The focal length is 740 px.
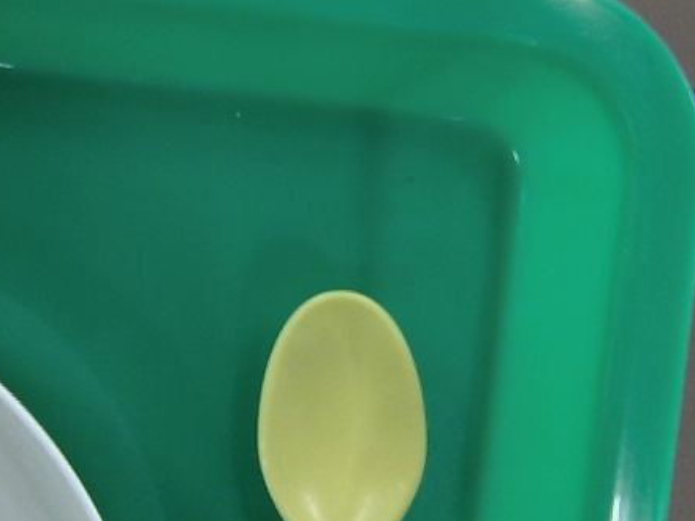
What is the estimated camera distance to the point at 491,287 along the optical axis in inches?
6.36

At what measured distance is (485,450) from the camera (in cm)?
16.2

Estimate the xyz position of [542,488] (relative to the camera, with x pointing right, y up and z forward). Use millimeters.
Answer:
(38, -45, 152)

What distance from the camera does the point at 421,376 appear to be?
0.528ft

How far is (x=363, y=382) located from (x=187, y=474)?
0.044m

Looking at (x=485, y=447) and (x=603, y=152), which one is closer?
(x=603, y=152)

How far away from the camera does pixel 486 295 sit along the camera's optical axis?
16.2 centimetres

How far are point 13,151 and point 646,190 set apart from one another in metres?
0.123

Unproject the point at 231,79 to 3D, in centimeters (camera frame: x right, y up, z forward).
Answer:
(-2.3, 3.7, 14.6)

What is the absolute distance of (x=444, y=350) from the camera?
0.161m

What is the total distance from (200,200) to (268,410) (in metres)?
0.046

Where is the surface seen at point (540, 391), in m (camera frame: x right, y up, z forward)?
(0.039, -0.026, 0.153)

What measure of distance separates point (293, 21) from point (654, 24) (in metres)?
0.088

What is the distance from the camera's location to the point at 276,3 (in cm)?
12.0

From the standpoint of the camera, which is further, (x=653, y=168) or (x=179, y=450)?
(x=179, y=450)

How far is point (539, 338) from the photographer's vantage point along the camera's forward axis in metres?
0.155

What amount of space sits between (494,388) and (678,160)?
0.194 ft

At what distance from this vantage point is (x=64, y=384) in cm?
15.1

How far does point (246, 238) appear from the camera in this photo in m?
0.154

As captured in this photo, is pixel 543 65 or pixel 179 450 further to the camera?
pixel 179 450

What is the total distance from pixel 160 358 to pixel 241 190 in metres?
0.039
